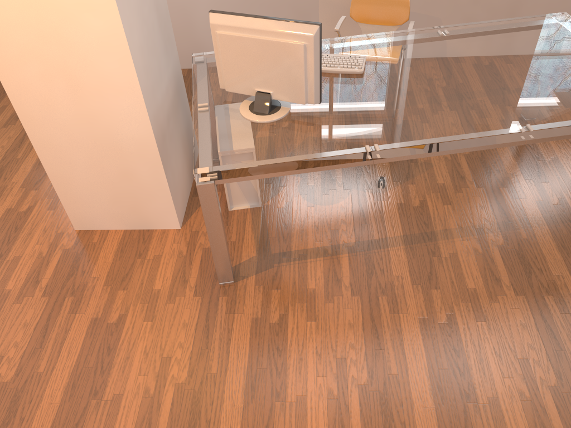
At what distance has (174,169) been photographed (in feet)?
9.02

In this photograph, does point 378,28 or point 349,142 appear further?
point 378,28

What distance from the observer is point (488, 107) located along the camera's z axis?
2.28m

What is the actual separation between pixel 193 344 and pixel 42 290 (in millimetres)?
914

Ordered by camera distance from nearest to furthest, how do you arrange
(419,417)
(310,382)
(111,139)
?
(419,417)
(310,382)
(111,139)

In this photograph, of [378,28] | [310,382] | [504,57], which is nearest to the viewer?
[310,382]

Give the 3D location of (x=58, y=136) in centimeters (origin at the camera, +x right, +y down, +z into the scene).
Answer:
(-112, -38, 244)

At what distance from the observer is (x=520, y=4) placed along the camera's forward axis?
3.79m

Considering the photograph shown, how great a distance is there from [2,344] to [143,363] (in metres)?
0.72

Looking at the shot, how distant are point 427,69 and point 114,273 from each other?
1970 millimetres

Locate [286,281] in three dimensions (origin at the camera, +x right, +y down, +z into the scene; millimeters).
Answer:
(4, 348, 2560)

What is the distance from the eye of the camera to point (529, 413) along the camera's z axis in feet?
6.60

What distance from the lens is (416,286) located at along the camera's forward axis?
2493mm

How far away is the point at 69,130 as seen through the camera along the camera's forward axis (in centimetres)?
241

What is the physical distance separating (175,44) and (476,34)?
5.62 ft

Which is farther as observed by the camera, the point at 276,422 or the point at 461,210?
the point at 461,210

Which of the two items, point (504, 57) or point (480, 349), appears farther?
point (504, 57)

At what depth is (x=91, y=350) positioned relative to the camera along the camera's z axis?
2323 mm

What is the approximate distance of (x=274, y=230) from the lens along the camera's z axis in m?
2.82

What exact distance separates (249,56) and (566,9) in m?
2.95

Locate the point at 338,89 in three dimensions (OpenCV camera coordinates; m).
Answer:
(0.26, -0.62, 2.46)

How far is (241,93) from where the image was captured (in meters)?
2.36

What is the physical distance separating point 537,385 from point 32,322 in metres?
2.36
